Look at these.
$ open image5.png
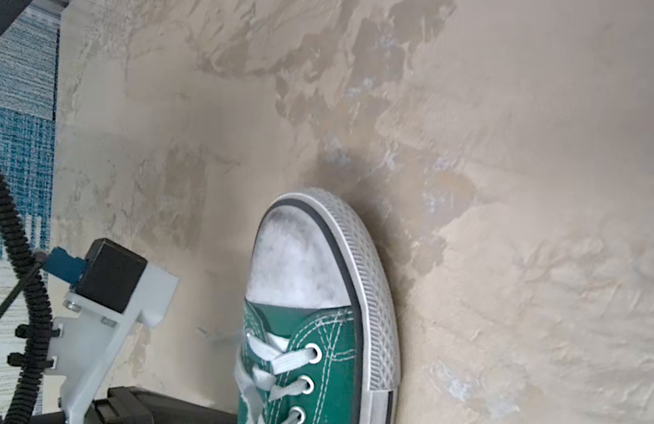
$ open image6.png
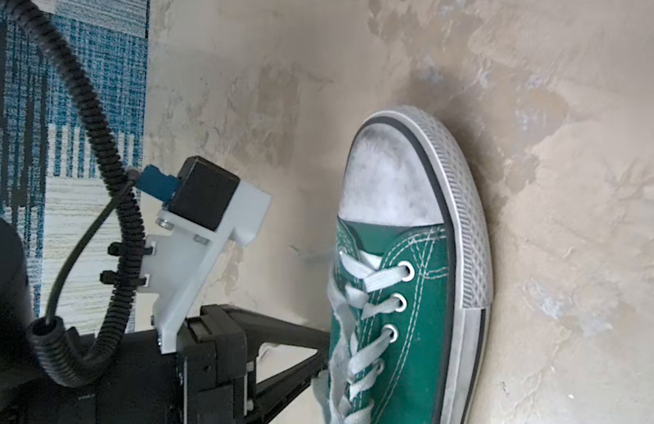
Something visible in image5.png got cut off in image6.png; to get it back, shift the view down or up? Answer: up
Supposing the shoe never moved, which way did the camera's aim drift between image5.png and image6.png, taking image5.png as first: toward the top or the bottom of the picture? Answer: the bottom
